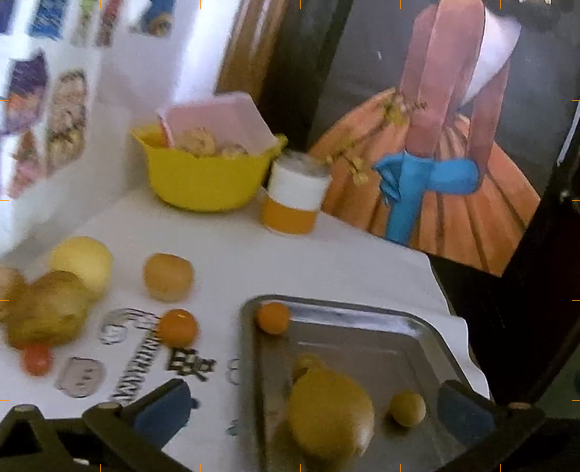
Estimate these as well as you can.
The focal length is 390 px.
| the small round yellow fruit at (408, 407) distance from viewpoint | 10.3 in. |
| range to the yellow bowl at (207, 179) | 18.9 in. |
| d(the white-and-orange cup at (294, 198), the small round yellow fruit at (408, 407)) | 12.8 in. |
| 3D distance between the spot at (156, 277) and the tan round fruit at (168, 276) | 0.4 in. |
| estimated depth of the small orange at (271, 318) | 13.0 in. |
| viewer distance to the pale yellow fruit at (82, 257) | 11.2 in. |
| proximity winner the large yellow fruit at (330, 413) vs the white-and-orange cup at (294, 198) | The large yellow fruit. |
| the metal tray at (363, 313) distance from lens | 15.0 in. |
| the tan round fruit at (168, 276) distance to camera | 12.8 in. |
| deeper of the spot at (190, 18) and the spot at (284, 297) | The spot at (190, 18). |
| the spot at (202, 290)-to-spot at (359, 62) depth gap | 15.7 in. |
